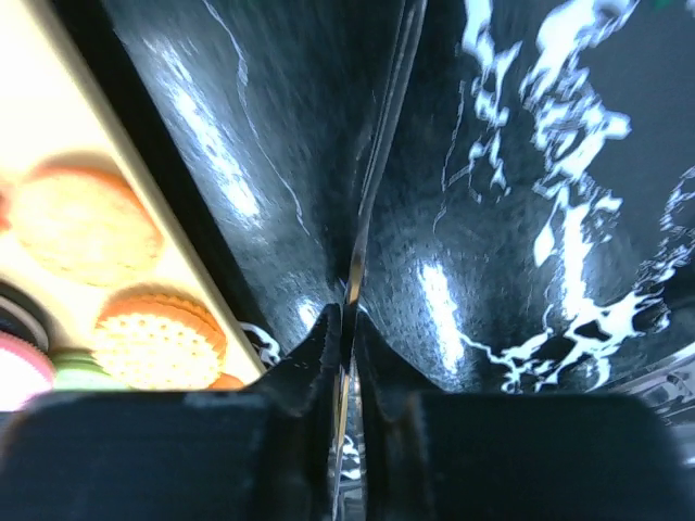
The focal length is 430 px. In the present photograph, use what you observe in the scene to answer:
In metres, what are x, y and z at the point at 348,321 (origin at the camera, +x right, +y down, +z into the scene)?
(-0.001, 0.020, 0.148)

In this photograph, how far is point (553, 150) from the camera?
0.122 m

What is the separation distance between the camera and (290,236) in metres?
0.139

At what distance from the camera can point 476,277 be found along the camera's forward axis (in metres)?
0.152

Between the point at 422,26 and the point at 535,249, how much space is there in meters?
0.082

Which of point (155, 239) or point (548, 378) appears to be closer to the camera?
point (155, 239)

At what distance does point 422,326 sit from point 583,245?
0.064m

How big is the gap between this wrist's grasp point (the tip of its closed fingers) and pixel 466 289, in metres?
0.045

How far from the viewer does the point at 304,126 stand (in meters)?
0.116

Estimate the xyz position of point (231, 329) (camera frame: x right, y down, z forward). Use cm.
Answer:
(-4.1, 2.2, 14.5)

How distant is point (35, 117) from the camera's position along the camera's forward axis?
109 mm

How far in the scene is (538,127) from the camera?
11.8 centimetres

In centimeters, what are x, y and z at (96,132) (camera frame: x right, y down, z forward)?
(-6.8, -3.5, 11.2)

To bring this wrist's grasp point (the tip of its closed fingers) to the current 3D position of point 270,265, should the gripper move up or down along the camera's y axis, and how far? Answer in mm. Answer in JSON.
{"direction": "up", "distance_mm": 19}

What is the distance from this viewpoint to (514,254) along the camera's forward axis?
0.146 m

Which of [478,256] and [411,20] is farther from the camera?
[478,256]

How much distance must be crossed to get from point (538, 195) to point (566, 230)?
0.019 m

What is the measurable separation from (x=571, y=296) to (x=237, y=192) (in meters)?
0.126

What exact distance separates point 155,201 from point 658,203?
0.152 meters

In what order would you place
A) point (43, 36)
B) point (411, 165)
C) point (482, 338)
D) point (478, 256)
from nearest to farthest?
1. point (43, 36)
2. point (411, 165)
3. point (478, 256)
4. point (482, 338)

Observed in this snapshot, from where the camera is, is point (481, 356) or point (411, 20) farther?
point (481, 356)

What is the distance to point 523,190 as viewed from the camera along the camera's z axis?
5.13 inches

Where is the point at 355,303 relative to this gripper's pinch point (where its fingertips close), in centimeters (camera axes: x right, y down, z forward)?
(0.3, -0.6, 0.2)

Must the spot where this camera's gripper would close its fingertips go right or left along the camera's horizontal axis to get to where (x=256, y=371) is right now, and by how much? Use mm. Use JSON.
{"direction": "left", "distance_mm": 34}

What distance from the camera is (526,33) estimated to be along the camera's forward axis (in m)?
0.103

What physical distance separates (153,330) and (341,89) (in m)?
0.100

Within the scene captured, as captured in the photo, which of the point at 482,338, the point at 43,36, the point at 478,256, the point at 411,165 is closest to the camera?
the point at 43,36
